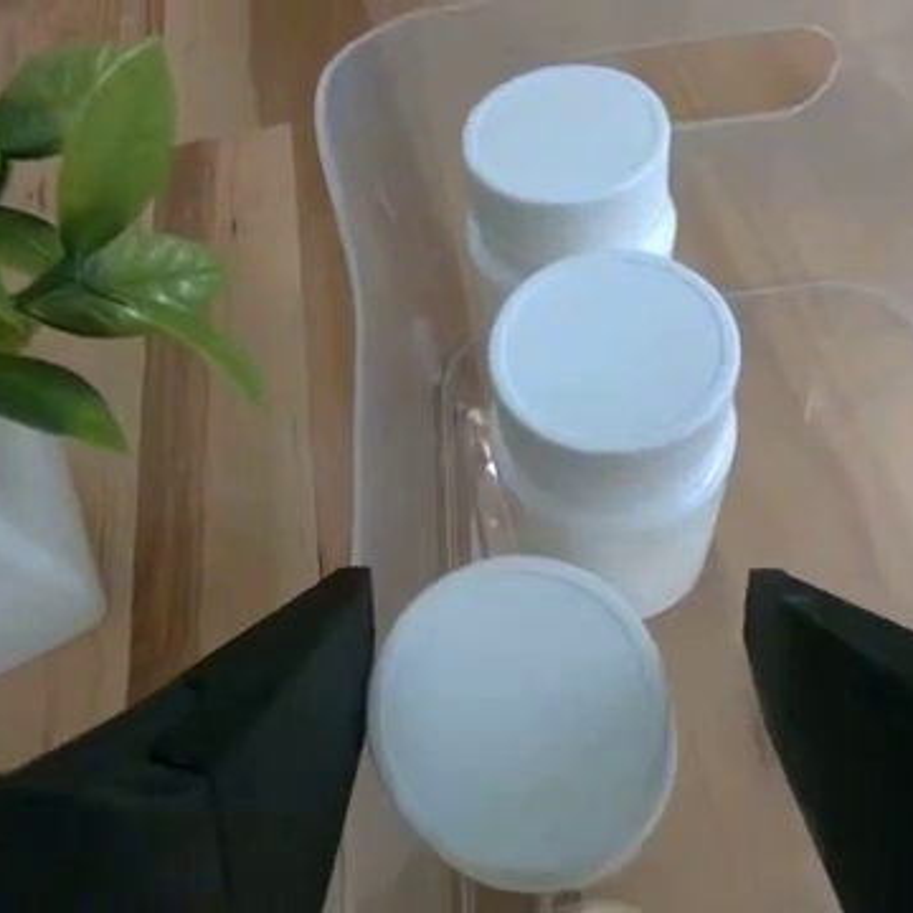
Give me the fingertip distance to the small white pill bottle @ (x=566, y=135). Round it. ~3 inches
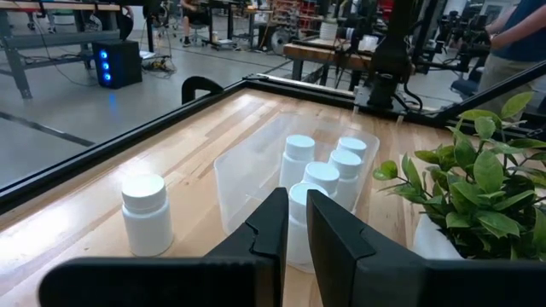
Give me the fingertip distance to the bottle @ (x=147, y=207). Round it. ~7 inches
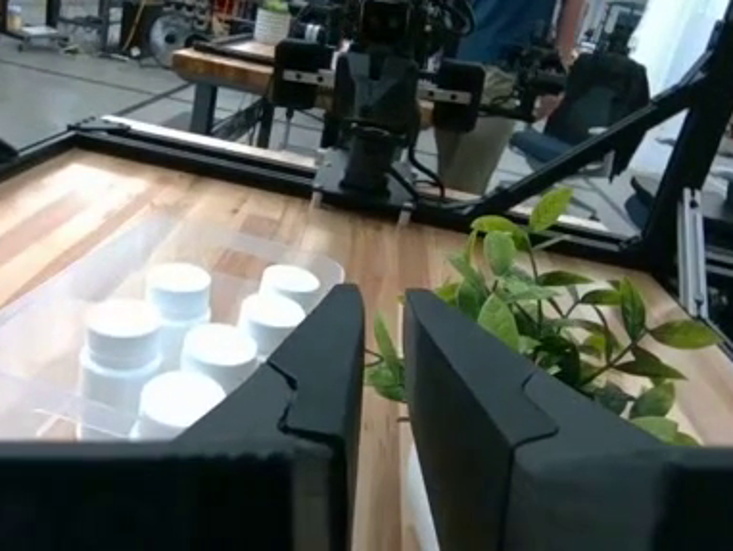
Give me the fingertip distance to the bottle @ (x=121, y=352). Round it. ~9 inches
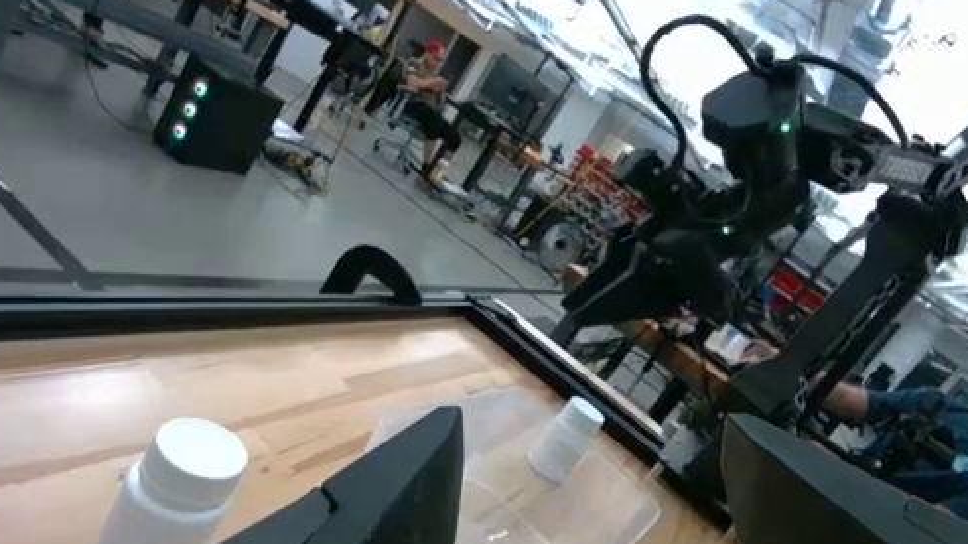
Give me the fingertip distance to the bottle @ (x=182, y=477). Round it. ~8 inches
